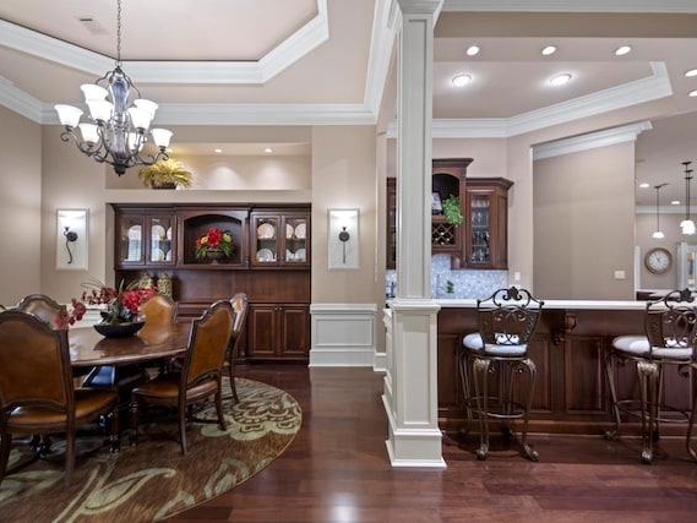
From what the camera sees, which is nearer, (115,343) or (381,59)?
(115,343)

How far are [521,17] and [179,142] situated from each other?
403 centimetres

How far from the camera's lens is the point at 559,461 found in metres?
2.52

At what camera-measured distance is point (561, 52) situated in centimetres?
296

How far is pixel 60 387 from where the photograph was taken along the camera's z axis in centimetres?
203

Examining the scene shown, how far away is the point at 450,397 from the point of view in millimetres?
2908

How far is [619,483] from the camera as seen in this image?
230 cm

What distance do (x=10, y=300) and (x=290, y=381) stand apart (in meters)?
3.51

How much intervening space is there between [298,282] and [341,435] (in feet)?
8.25

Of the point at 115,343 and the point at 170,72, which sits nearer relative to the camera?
the point at 115,343

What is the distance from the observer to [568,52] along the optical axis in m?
2.96

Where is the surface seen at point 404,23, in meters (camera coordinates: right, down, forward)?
(0.38, -1.62, 2.42)

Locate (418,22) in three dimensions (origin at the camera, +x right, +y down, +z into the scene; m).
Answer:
(0.47, -1.62, 2.42)

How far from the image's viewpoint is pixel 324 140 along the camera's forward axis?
184 inches

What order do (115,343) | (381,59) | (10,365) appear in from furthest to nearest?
(381,59) > (115,343) > (10,365)

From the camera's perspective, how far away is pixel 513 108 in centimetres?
465

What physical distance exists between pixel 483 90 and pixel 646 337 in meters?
3.01

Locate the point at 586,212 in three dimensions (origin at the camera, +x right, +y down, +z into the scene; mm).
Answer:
(3258, -675, 5007)

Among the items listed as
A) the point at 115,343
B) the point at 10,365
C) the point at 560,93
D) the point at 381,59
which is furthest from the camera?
the point at 560,93

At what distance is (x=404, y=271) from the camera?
2426 mm

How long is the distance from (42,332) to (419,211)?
242cm

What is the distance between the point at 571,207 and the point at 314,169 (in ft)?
11.9
